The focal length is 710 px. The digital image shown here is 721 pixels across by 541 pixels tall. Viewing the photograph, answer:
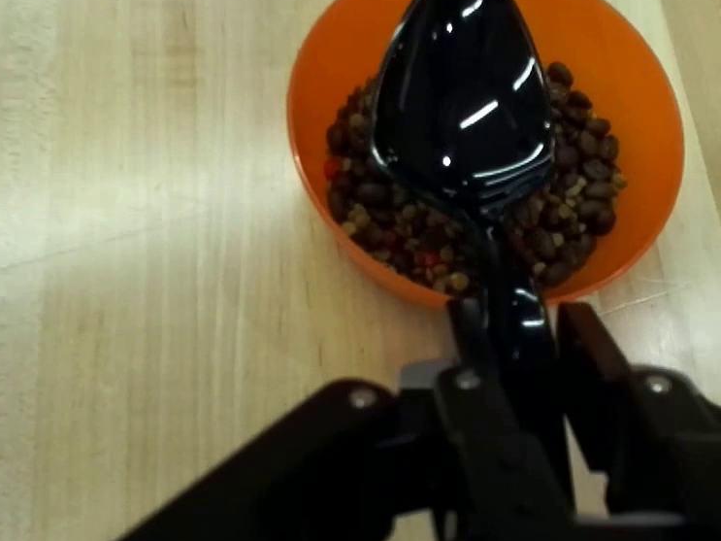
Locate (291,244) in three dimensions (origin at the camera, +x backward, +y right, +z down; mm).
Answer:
(-242, -23, -9)

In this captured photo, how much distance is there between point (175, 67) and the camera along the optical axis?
0.26 m

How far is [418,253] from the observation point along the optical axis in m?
0.23

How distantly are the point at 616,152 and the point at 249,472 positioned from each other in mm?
176

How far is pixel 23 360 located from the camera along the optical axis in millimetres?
226

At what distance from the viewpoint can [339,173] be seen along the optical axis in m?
0.23

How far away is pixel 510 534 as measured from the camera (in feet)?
0.27

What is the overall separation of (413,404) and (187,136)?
161 mm

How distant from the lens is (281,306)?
0.23 m

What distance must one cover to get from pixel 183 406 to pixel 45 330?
5.0cm

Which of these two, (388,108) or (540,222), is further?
(540,222)

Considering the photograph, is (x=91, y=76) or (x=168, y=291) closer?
(x=168, y=291)

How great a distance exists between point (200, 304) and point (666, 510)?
166mm

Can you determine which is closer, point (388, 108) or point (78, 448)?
point (388, 108)

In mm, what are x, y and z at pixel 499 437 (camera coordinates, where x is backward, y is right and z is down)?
(-101, 20, 24)

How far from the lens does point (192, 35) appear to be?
267 millimetres

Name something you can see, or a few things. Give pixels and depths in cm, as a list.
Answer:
- black spoon (460, 88): 17.1 cm
- wooden table (95, 311): 23.1 cm
- orange bowl (637, 131): 22.6 cm

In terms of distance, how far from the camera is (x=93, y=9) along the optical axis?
0.878 feet
